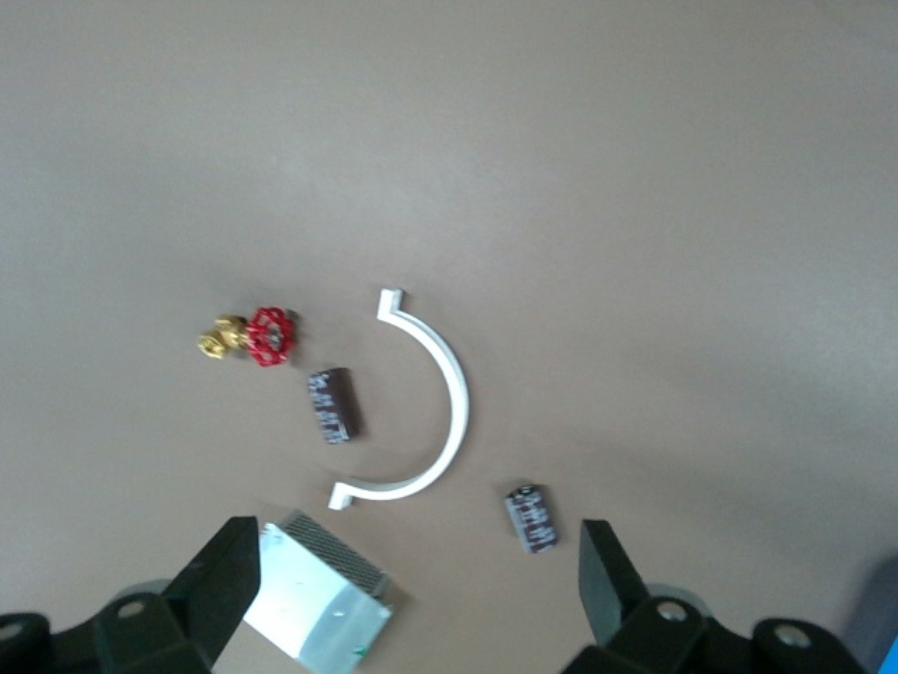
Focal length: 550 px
gripper centering move for the red-handled brass valve @ [258, 339]: left by 15.0 centimeters; up by 4.1 centimeters
measured depth of the red-handled brass valve @ [258, 339]: 44.5 centimeters
